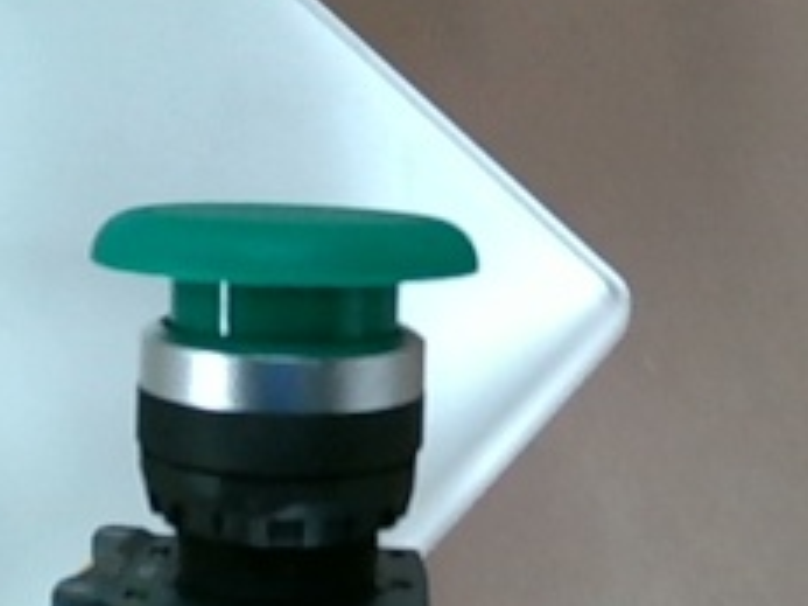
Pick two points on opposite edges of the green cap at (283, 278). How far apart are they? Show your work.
True size ≈ 1.3 cm
Endpoints: (281, 347), (287, 207)
Size in the image = √((287 - 281)² + (347 - 207)²) = 140 px
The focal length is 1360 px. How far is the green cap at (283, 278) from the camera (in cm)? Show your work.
Depth = focal length × true size / size in the image = 1360 × 1.3 / 140 = 12.6 cm
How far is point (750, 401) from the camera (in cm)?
40.1
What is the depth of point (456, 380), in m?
0.363
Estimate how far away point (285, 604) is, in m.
0.128
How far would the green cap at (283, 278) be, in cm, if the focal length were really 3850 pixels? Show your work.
Depth = focal length × true size / size in the image = 3850 × 1.3 / 140 = 35.8 cm
